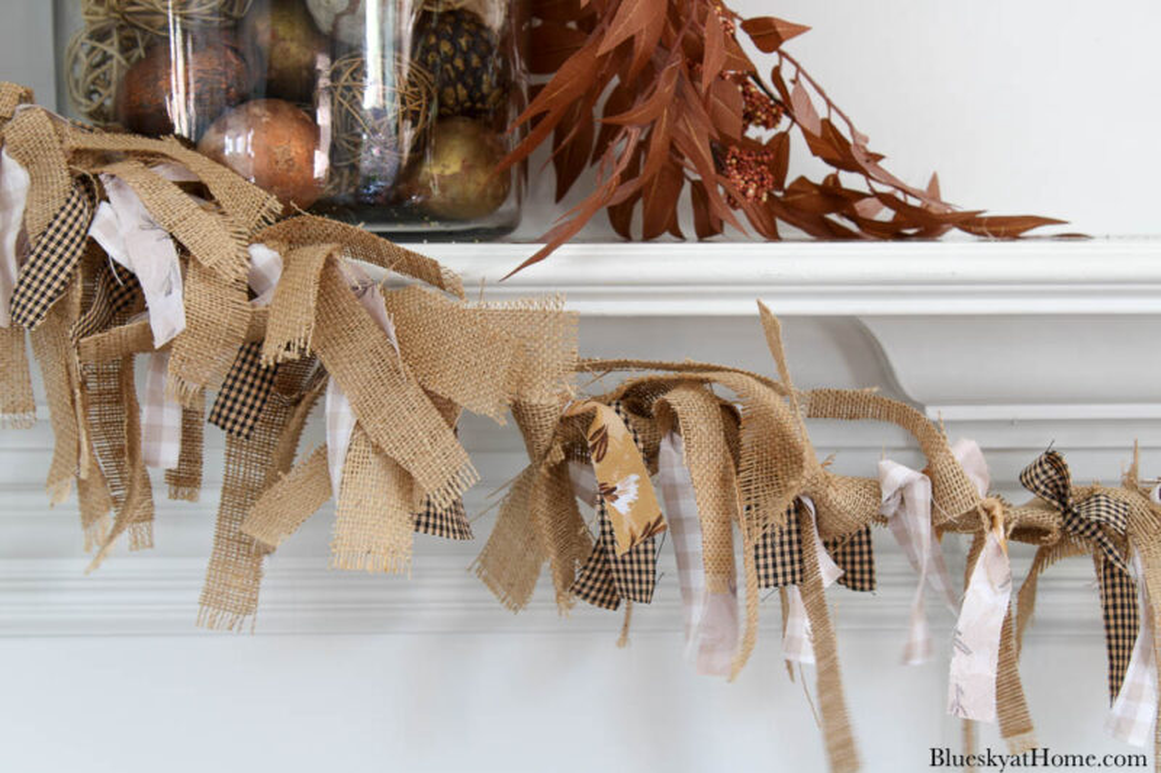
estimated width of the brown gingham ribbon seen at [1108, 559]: 0.03 meters.
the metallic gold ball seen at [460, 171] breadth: 0.06 meters.
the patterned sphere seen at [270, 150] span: 0.07 meters.
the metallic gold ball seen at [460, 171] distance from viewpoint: 0.93 meters.
